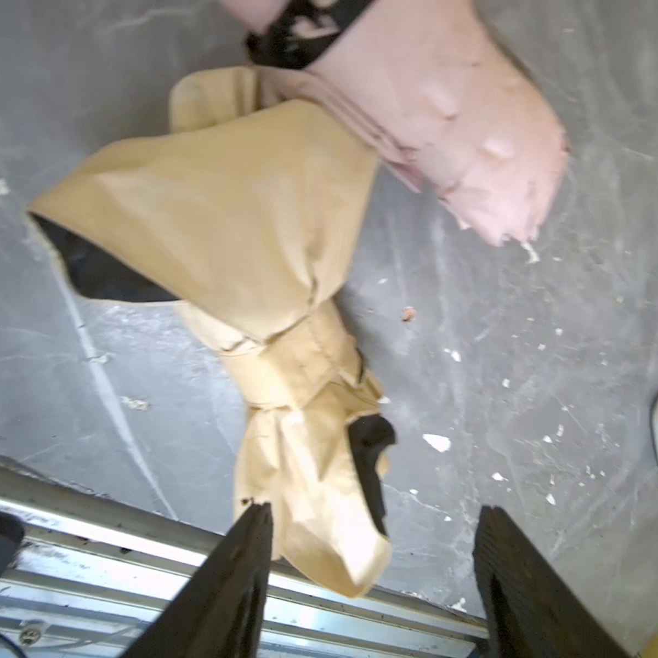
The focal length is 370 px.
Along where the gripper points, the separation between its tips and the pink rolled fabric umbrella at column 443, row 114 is 11.1 cm.
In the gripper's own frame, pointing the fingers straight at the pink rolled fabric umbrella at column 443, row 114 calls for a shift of 3.2 cm to the right and 9.0 cm up.
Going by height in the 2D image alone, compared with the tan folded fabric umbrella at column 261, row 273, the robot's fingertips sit lower.
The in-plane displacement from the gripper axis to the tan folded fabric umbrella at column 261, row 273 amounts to 4.0 cm to the left and 4.0 cm up.
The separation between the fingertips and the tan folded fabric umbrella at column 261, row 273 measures 8.9 cm.
